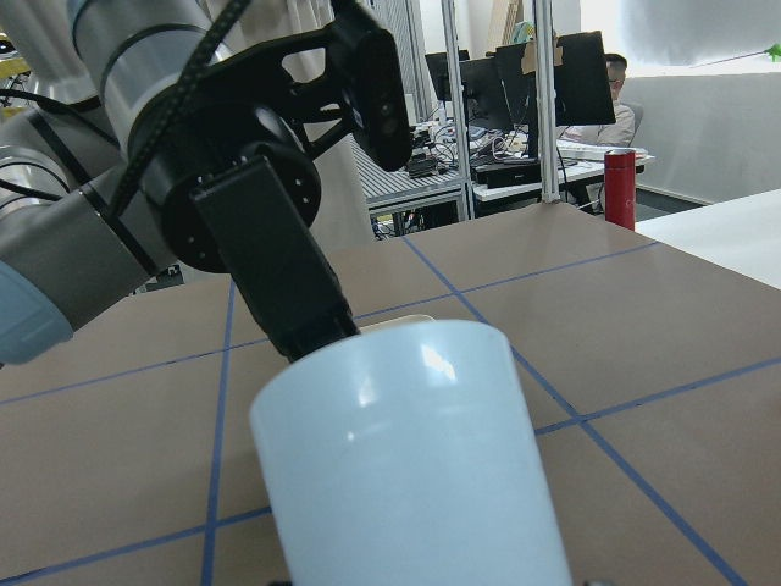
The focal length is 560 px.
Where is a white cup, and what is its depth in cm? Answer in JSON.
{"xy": [394, 436], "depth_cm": 16.4}
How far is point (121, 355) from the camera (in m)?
0.968
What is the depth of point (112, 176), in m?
0.337
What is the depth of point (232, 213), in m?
0.216
